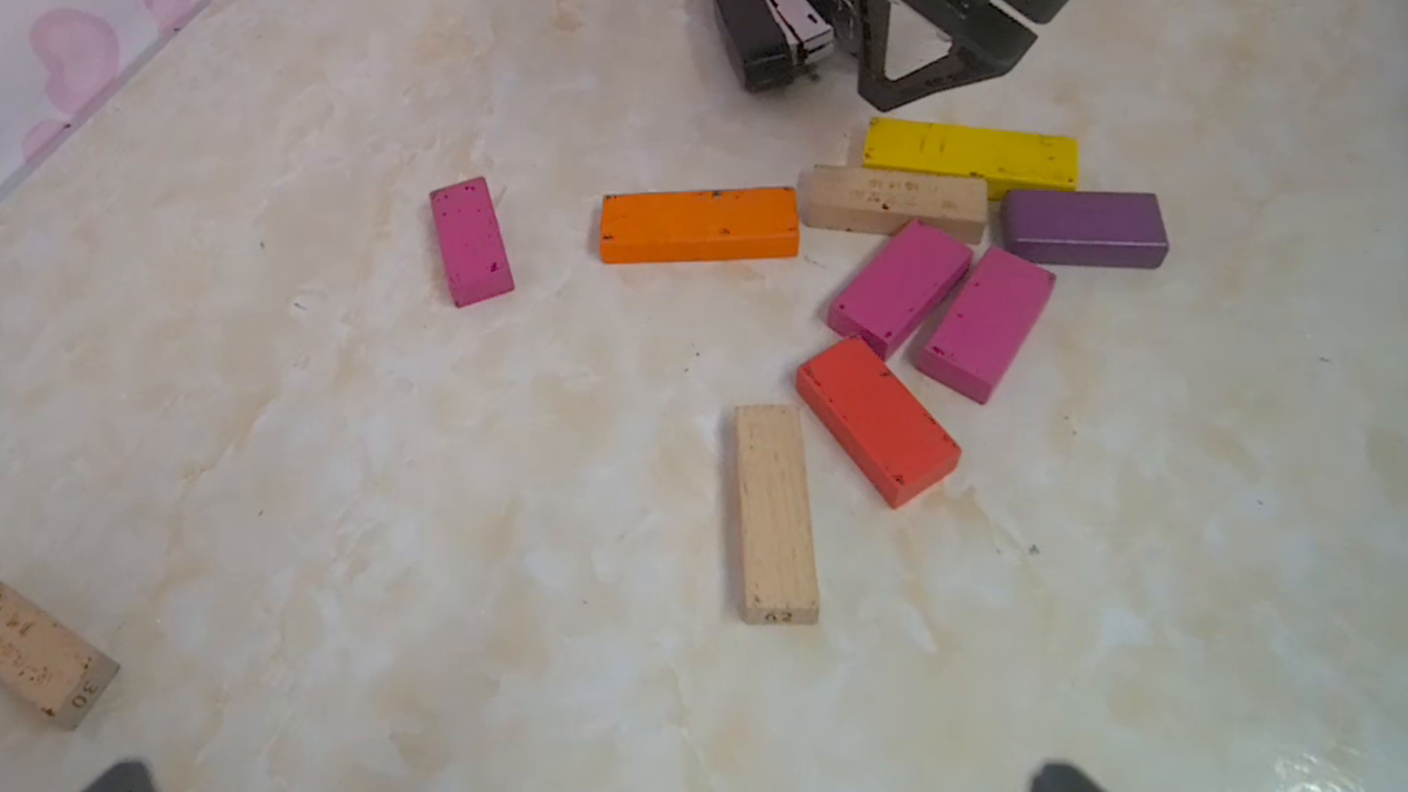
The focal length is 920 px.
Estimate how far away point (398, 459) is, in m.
0.380
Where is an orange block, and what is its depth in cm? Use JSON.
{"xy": [887, 431], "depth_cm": 34.1}
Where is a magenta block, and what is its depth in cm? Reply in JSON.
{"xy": [906, 282], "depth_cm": 37.9}
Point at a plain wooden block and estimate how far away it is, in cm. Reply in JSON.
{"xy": [777, 562], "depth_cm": 31.9}
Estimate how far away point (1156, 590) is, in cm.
31.0
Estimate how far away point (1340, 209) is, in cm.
38.7
